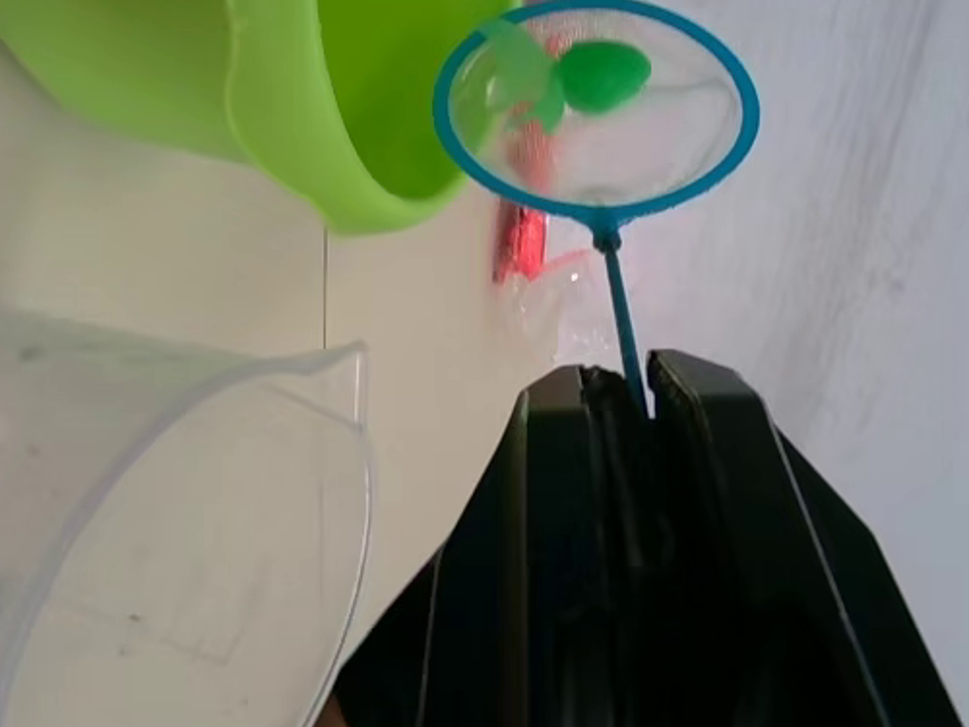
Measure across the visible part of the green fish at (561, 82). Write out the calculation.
True size ~ 3.3 cm
Opposite edges: (495, 70), (632, 96)
Size in the image = sqrt((632 - 495)**2 + (96 - 70)**2) = 139 px
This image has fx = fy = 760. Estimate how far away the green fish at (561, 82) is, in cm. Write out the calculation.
Depth = focal length * true size / size in the image = 760 * 3.3 / 139 = 18.0 cm
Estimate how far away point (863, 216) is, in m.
0.693
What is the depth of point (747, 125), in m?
0.177
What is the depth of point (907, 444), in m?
0.713
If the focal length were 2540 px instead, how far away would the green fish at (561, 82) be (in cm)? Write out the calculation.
Depth = focal length * true size / size in the image = 2540 * 3.3 / 139 = 60.3 cm
